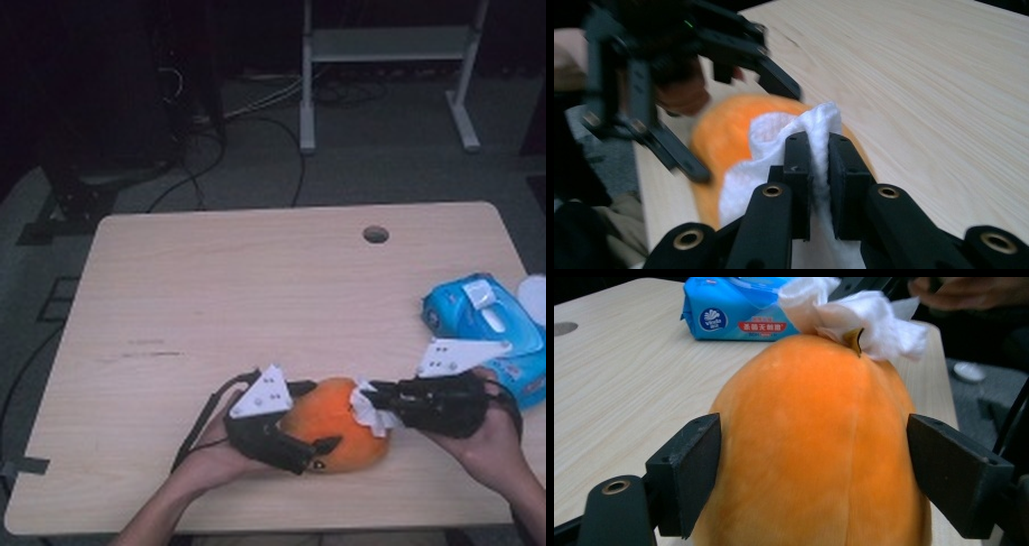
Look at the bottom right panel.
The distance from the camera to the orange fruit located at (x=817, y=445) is 2.9 in.
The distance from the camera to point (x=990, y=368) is 58.1 in.
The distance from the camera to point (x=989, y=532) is 2.6 in.
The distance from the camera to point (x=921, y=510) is 3.2 in.
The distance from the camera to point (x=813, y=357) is 3.4 in.
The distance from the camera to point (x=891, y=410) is 3.4 in.
